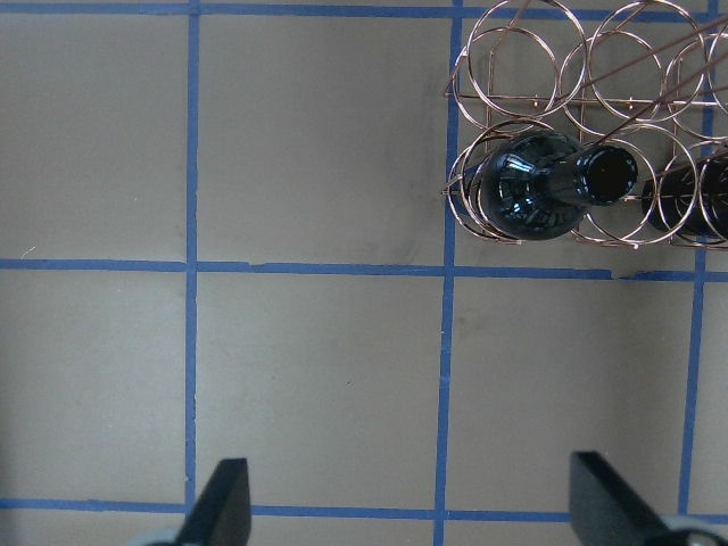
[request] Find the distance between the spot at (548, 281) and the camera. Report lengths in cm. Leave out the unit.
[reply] 50.0
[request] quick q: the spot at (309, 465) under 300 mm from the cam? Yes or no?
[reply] no
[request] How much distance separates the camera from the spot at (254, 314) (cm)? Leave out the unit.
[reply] 50.4
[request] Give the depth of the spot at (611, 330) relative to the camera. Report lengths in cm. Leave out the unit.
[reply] 50.3
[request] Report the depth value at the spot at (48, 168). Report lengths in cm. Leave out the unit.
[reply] 49.6
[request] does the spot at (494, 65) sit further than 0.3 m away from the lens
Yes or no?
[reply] yes
